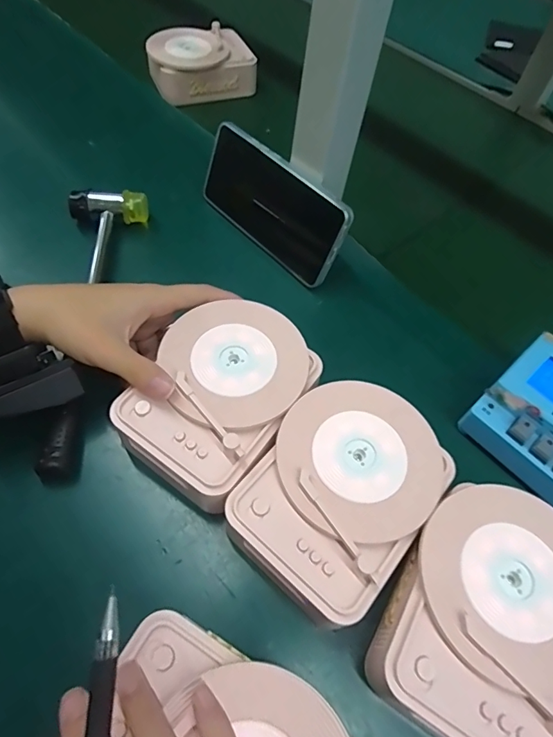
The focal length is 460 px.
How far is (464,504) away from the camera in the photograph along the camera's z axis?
0.27 m

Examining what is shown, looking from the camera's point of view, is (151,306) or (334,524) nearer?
(334,524)

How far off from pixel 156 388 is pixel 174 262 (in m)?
0.23

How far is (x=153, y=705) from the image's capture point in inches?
8.07

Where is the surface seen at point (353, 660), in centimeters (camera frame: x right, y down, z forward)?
(4.5, 17.1, 27.4)

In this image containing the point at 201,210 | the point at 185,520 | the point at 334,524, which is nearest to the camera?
the point at 334,524

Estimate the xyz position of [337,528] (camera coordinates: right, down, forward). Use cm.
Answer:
(3.4, 8.9, 25.7)

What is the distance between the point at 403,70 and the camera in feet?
1.95

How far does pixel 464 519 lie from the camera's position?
269 mm

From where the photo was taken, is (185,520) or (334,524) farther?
(185,520)

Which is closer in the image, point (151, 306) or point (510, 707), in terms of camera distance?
point (510, 707)

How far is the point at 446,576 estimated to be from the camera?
0.25 metres

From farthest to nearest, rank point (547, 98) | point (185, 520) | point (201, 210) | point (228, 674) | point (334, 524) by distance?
1. point (547, 98)
2. point (201, 210)
3. point (185, 520)
4. point (334, 524)
5. point (228, 674)

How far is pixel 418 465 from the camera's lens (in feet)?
0.93

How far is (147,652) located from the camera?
8.97 inches

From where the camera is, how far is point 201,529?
11.90 inches

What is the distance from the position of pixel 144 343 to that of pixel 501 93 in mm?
634

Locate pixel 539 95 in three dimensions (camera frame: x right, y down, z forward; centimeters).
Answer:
(35.8, -37.1, 61.4)

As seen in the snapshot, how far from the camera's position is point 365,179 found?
2.068 feet

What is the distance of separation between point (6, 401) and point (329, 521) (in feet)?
0.68

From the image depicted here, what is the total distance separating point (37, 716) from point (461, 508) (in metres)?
0.27

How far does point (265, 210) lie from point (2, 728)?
1.695 ft

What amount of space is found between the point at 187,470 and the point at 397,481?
0.418 ft
